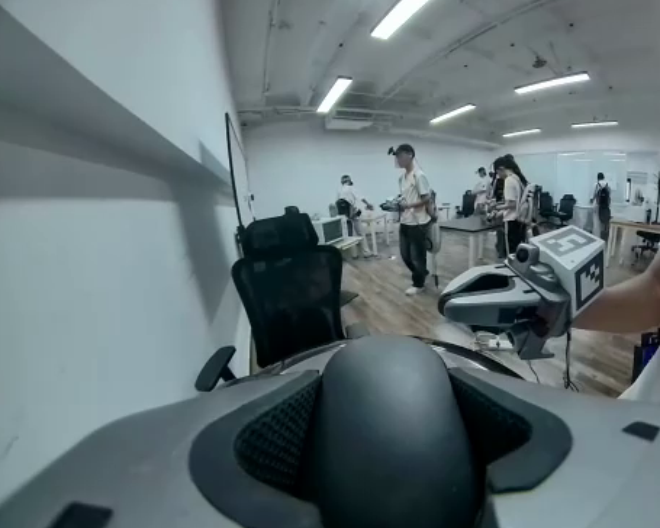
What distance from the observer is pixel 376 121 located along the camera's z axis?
14.366ft

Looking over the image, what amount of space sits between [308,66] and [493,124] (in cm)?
554.6

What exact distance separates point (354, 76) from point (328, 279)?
3.851 m

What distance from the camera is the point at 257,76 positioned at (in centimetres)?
252.5

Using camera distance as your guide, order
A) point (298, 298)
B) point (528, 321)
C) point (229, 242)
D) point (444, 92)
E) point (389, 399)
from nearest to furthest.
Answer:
point (389, 399) < point (528, 321) < point (298, 298) < point (229, 242) < point (444, 92)

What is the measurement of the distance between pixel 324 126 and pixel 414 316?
451.4 centimetres

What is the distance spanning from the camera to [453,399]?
0.281 ft

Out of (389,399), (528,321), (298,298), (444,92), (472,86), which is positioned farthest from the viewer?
(444,92)

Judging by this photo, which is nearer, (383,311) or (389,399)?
(389,399)

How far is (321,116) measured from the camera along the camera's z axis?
4417 mm

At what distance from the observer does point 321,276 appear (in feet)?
3.326

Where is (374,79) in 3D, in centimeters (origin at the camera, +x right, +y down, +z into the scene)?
(63.9, -329.7, 315.9)

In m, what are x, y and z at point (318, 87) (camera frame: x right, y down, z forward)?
(-0.338, -3.102, 3.328)

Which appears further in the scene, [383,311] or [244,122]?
[244,122]

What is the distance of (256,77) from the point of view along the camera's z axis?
8.394ft

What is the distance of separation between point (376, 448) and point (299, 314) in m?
0.978

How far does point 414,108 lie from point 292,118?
8.997 ft

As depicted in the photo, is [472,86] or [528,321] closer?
[528,321]

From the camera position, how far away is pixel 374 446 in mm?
72

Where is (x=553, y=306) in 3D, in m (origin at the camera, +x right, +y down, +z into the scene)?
(0.221, 0.045, 0.147)

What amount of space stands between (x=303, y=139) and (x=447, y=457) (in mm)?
5263

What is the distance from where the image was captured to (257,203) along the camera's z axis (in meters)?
4.438

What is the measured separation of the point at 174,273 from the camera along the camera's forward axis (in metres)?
0.887
